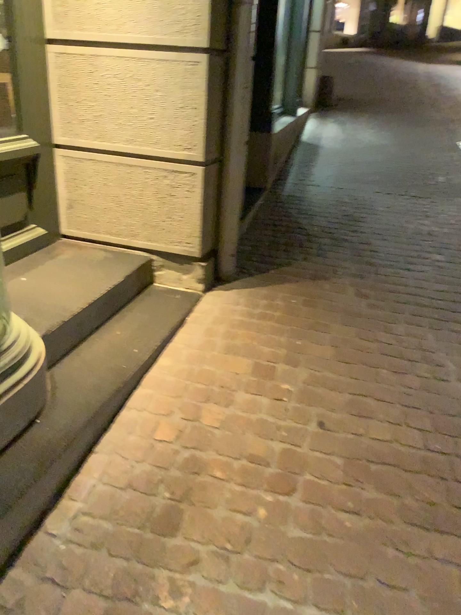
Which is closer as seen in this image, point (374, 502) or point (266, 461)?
point (374, 502)

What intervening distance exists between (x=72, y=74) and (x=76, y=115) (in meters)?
0.18

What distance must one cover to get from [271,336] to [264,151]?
2.53 m

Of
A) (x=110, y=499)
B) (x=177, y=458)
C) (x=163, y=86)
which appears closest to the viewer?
(x=110, y=499)

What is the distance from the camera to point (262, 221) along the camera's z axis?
3672mm

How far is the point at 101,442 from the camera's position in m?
1.73

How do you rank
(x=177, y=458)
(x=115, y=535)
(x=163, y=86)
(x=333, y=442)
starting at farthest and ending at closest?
1. (x=163, y=86)
2. (x=333, y=442)
3. (x=177, y=458)
4. (x=115, y=535)

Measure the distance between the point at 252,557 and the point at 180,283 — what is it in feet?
5.10

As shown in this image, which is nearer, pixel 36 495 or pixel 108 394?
pixel 36 495

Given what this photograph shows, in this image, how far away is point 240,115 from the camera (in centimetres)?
267

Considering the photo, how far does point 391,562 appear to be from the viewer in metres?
1.40

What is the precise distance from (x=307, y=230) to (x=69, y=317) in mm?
1992

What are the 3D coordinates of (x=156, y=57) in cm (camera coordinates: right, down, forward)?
(-33, -110, 231)

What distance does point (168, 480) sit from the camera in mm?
1604

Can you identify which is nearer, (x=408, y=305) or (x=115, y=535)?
(x=115, y=535)

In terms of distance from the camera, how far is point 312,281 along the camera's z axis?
2.88 metres

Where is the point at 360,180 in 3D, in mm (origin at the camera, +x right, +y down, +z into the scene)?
(1228, -1133, 4785)

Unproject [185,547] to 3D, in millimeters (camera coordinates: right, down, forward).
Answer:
(-123, 680, 1403)

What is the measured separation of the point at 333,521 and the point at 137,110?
6.43 ft

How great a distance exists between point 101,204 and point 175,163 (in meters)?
0.49

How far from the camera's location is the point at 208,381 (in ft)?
6.73

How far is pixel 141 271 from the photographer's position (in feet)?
8.74

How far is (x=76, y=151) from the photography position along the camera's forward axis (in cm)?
260
